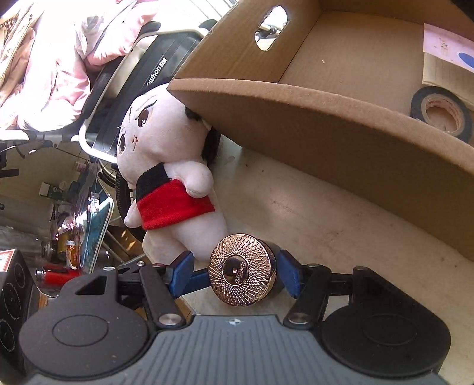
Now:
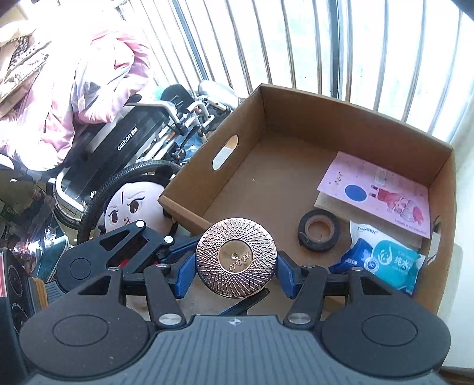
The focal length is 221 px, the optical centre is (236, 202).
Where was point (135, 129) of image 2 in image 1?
[164, 60]
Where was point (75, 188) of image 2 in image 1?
[106, 140]
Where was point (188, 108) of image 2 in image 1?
hidden
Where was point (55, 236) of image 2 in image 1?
[99, 201]
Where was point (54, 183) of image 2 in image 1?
[78, 140]
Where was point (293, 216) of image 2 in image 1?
[397, 99]
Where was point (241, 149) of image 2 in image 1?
[295, 26]
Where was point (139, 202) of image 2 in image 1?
[149, 109]
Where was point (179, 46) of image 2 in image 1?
out of view
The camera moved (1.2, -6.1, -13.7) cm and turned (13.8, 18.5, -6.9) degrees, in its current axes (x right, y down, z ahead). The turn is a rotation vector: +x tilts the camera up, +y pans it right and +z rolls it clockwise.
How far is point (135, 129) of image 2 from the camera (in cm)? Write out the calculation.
In image 1: (164, 60)
Lens distortion: too large to triangulate
Depth ≈ 59.8 cm
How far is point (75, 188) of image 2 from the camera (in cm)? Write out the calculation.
In image 1: (106, 140)
Lens distortion: too large to triangulate
Depth ≈ 50.3 cm
